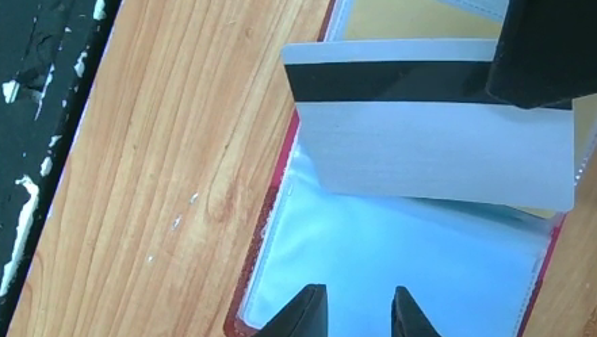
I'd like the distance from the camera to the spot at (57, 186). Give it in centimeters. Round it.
about 22 cm
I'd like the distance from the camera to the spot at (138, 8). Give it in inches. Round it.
about 8 in
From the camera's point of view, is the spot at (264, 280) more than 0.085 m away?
yes
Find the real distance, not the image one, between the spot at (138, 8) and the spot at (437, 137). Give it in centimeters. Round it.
about 11 cm
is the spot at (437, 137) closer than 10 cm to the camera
no
